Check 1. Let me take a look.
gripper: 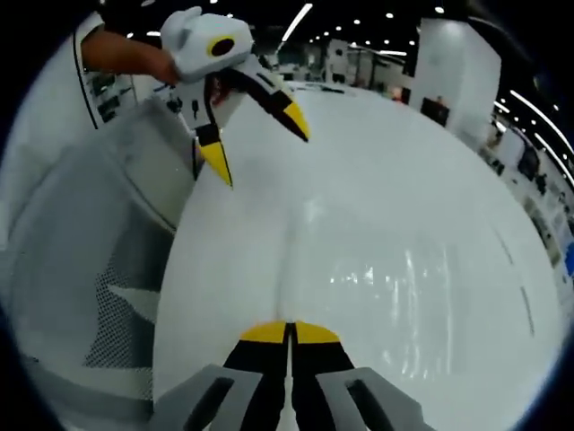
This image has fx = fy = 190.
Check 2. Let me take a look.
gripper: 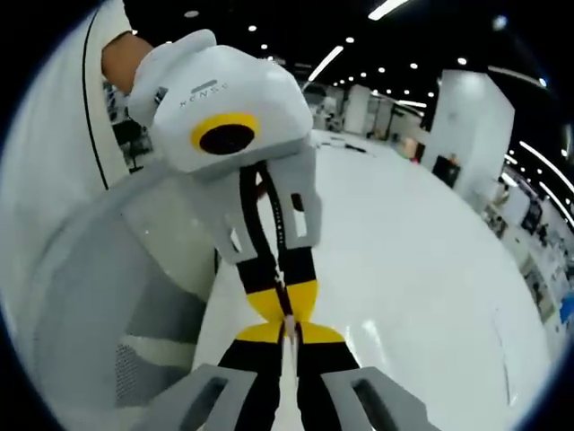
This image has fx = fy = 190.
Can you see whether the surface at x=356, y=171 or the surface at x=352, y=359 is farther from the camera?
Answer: I'd go with the surface at x=356, y=171.
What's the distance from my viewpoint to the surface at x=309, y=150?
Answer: Around 10.2 centimeters.
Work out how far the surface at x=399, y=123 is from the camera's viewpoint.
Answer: Somewhere near 280.9 centimeters.
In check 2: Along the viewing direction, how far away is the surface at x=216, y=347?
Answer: The depth is 16.8 centimeters.
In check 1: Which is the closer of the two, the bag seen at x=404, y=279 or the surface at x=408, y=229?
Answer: I'd say the bag seen at x=404, y=279.
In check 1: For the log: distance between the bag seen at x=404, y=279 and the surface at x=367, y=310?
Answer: Straight line: 5.3 centimeters.
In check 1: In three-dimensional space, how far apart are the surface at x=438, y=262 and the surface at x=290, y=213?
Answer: 18.8 centimeters
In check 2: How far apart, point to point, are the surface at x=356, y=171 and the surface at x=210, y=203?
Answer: Roughly 60.2 centimeters.
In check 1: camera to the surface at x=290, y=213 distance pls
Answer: Maybe 21.6 centimeters.
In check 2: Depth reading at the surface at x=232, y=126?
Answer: Around 6.6 centimeters.
